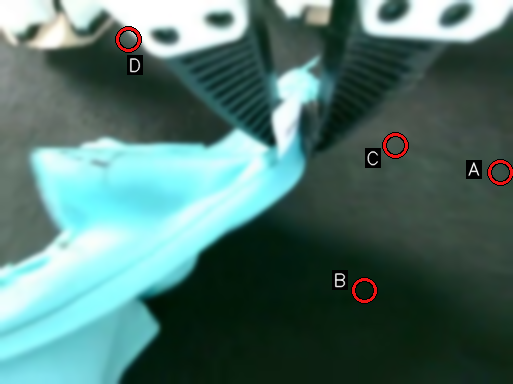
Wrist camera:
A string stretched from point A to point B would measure 5.5 inches.
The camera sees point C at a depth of 10.6 inches.
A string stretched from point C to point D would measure 8.0 inches.
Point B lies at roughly 9.5 inches from the camera.
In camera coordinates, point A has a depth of 10.7 inches.
